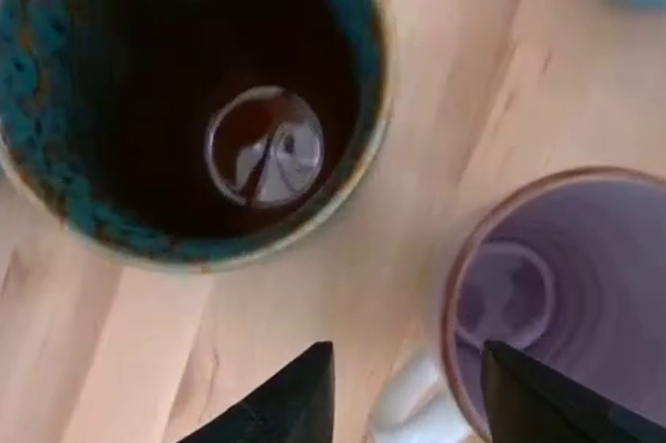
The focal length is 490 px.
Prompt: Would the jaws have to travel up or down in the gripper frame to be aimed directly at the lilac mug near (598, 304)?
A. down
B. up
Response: A. down

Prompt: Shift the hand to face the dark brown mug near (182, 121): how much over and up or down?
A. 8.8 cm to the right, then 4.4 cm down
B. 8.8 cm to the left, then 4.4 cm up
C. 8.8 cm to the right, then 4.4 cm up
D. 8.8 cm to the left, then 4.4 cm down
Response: B. 8.8 cm to the left, then 4.4 cm up

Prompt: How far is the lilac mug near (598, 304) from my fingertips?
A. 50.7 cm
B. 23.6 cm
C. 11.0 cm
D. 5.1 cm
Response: C. 11.0 cm

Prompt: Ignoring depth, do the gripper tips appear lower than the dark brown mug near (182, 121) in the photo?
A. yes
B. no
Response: A. yes

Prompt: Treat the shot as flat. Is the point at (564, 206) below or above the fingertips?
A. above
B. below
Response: A. above

